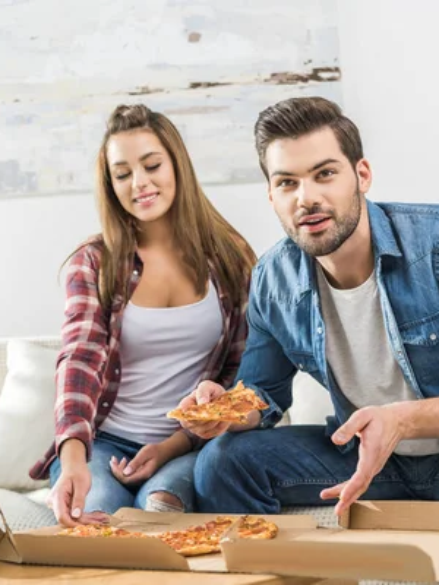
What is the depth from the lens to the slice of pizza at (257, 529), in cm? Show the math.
Opposite edges: (236, 526), (278, 529)
True span across the view ≈ 5.7 cm
Span in the image = √((278 − 236)² + (529 − 526)²) = 42 px
Focal length ≈ 970 px
Depth = focal length × true span ÷ span in the image = 970 × 5.7 ÷ 42 = 131.6 cm
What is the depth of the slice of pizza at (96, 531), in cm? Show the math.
Opposite edges: (58, 533), (143, 533)
True span across the view ≈ 11.6 cm
Span in the image = 143 − 58 = 85 px
Depth = focal length × true span ÷ span in the image = 970 × 11.6 ÷ 85 = 132.4 cm
